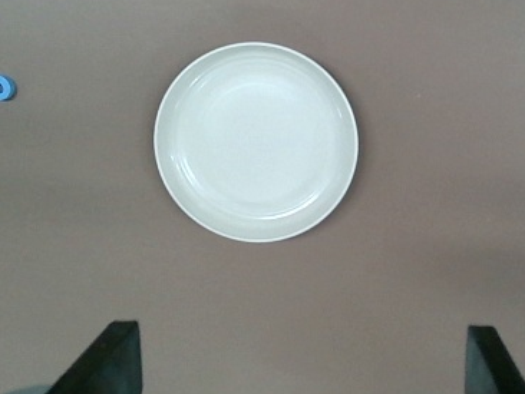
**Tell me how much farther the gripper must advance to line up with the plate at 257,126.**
397 mm.

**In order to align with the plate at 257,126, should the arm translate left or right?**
Left.

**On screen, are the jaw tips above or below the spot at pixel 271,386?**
Above.

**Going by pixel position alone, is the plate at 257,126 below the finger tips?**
No.

